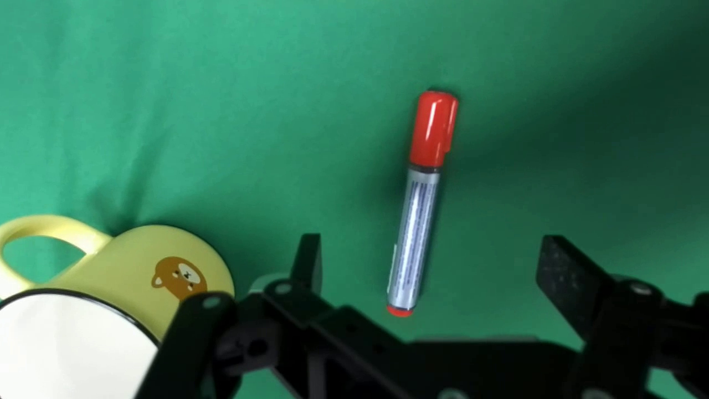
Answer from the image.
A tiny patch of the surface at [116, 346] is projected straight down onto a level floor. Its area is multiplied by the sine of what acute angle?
82°
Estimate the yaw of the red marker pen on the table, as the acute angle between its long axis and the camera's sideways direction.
83°
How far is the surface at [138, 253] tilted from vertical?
1°
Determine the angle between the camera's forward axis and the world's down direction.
21°
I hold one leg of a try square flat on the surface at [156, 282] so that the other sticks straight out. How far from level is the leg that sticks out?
0°
